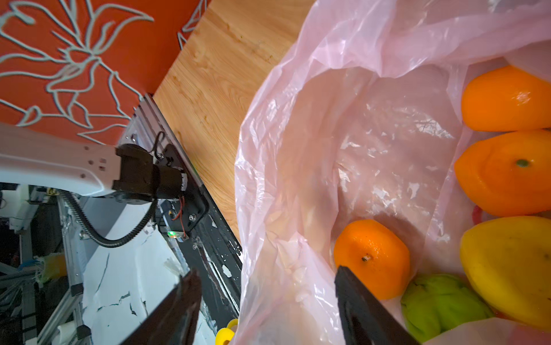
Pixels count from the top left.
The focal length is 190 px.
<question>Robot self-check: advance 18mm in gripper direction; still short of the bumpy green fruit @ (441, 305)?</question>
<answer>Yes</answer>
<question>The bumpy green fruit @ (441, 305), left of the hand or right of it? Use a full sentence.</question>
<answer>Horizontally, the bumpy green fruit @ (441, 305) is offset from the gripper to the right.</answer>
